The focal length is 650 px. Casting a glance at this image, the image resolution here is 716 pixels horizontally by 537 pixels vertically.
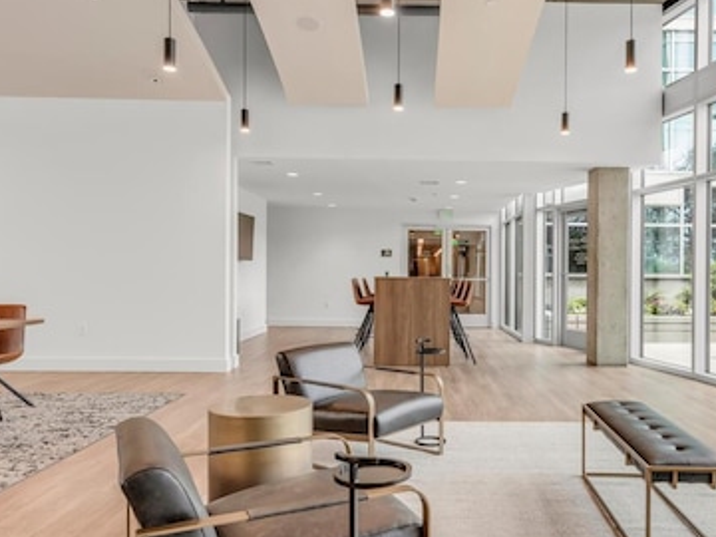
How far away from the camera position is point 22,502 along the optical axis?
11.8ft

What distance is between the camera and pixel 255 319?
40.1 feet

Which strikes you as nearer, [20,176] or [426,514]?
[426,514]

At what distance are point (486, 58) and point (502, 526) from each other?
4.54 meters

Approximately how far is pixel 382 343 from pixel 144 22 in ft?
14.6

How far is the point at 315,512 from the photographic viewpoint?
6.82 ft

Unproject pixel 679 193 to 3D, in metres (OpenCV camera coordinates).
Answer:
(3.84, -0.89, 7.47)

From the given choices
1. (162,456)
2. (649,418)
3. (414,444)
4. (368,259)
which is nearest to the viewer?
(162,456)

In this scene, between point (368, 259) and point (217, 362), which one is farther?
point (368, 259)

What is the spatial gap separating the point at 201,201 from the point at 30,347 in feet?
8.40

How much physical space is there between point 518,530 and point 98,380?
5.48 m

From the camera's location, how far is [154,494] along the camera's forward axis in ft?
5.59

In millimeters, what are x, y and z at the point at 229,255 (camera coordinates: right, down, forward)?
(-1475, -147, 7846)

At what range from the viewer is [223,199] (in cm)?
776

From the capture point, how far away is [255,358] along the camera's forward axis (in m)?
9.04

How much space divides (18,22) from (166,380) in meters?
3.67

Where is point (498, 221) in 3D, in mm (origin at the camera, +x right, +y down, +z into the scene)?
(3015, -996, 13743)

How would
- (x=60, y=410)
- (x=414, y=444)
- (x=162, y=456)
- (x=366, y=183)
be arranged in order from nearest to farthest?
(x=162, y=456) → (x=414, y=444) → (x=60, y=410) → (x=366, y=183)

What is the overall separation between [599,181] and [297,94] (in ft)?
12.7

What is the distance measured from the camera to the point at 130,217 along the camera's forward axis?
308 inches

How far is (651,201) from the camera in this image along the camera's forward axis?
8.04m

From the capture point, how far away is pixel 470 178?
888 centimetres

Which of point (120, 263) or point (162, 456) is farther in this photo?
point (120, 263)
